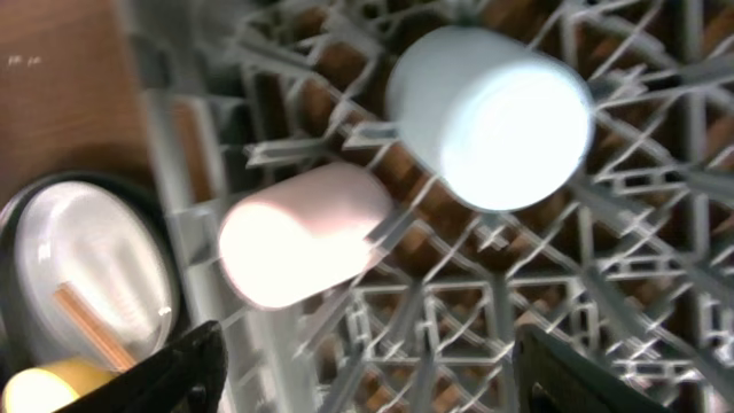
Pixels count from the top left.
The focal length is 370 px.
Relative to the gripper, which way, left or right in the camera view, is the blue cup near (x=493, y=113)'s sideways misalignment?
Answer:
right
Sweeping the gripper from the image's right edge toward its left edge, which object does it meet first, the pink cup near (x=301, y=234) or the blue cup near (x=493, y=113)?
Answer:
the blue cup
